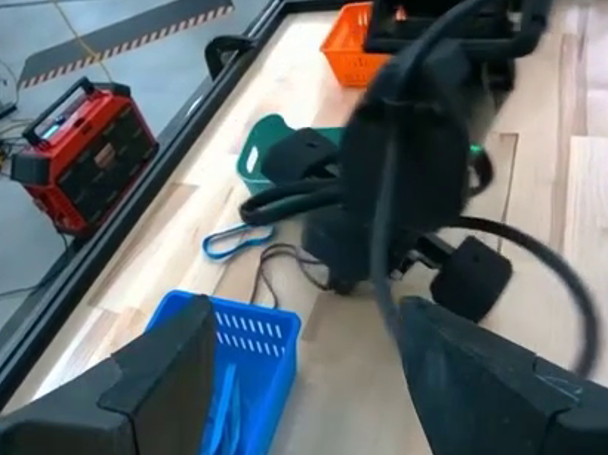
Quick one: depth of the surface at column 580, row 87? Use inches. 20.0 in.
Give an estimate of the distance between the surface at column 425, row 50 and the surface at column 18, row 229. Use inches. 84.5 in.
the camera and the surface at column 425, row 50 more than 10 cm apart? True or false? True.
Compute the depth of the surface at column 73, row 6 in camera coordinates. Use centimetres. 373.7 cm.
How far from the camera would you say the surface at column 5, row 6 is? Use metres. 4.124 m.
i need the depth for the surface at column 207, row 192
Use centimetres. 52.1 cm.
